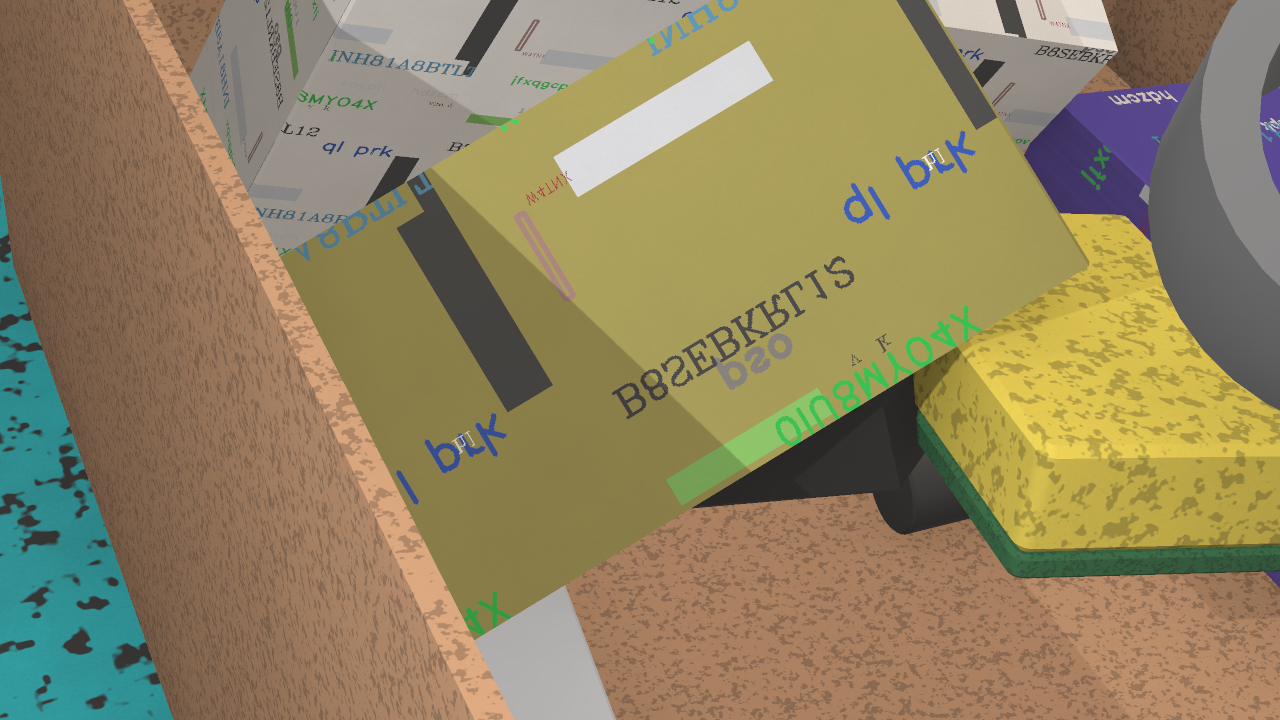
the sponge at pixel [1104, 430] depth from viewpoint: 20.0 in
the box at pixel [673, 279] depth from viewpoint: 20.7 in
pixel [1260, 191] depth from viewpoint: 19.3 in
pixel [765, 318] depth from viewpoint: 20.7 in
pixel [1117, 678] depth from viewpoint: 25.0 in
